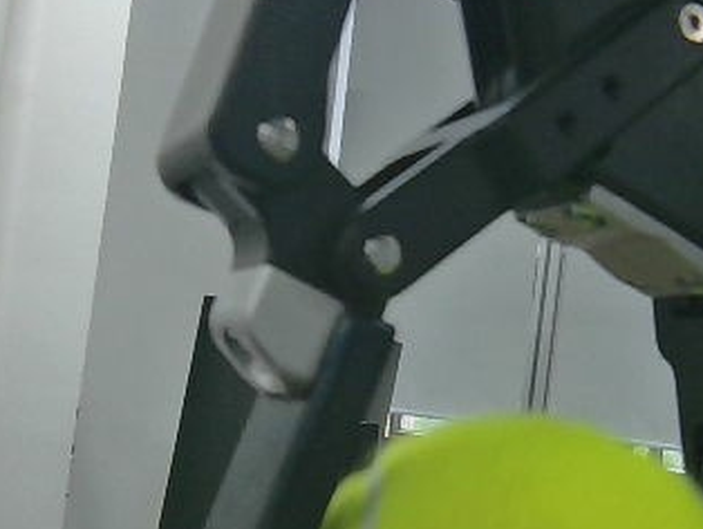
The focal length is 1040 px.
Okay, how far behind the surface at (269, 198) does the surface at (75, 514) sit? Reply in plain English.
From the viewpoint, the surface at (75, 514) is farther than the surface at (269, 198) by approximately 2.193 meters.
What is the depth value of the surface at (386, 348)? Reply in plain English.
The camera is separated from the surface at (386, 348) by 0.137 meters.
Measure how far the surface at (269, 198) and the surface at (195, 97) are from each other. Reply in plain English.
The distance separating the surface at (269, 198) and the surface at (195, 97) is roughly 0.016 meters.
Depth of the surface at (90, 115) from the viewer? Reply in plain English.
The depth at the surface at (90, 115) is 2.433 meters.
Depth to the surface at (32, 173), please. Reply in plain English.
From the viewpoint of this photo, the surface at (32, 173) is 2.495 meters away.
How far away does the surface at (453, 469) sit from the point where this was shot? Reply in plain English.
The distance between the lens and the surface at (453, 469) is 0.131 meters.
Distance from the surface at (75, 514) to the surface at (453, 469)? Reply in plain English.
Straight-line distance, the surface at (453, 469) to the surface at (75, 514): 2.347 meters.
